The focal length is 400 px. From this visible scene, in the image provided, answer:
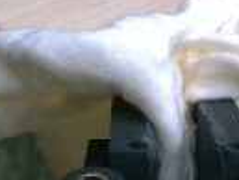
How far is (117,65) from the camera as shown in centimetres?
9.1

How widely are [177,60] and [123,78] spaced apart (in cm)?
1.6

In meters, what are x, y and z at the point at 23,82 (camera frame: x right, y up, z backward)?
(-0.024, 0.002, -0.103)

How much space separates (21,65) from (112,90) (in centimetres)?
2.4

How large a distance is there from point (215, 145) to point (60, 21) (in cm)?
41.0

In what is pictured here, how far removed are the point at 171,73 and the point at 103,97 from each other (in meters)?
0.02

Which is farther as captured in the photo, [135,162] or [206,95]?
[206,95]

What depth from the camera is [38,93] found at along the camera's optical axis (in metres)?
0.10

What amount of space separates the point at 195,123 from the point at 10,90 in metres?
0.05

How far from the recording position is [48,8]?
1.584 ft

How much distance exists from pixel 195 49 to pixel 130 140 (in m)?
0.03

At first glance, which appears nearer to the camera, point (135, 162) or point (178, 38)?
point (135, 162)

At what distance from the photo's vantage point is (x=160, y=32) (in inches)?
3.80

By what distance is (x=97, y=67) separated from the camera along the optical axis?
0.303ft

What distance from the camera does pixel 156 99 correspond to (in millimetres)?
90

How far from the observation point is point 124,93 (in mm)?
93

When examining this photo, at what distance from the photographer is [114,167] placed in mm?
78

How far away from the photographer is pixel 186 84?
0.324 feet

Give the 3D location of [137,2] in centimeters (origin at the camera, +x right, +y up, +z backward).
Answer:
(2.4, 11.3, -52.4)

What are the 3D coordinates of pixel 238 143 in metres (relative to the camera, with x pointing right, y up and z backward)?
(0.023, -0.011, -0.078)
